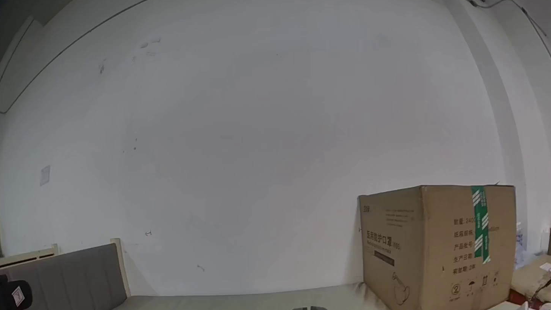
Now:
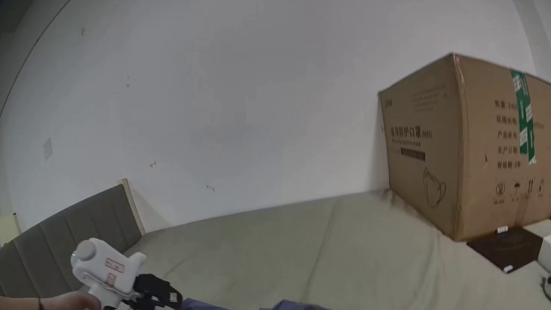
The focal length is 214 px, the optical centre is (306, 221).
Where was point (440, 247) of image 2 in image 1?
out of view
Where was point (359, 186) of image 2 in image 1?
[337, 280]
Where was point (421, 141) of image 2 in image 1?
[391, 250]
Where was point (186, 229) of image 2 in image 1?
[174, 302]
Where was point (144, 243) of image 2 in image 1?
[131, 308]
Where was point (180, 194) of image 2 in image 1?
[171, 267]
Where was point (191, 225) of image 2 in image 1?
[178, 298]
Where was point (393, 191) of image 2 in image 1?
[367, 285]
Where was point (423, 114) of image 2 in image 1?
[395, 229]
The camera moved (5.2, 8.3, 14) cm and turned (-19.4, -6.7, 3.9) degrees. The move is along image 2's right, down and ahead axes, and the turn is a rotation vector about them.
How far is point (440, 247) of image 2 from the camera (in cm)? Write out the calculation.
Match in image 1: out of view, so can't triangulate
Depth ≈ 48.5 cm
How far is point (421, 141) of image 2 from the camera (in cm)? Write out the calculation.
Match in image 1: (391, 250)
Lens distortion: too large to triangulate
Depth ≈ 60.8 cm
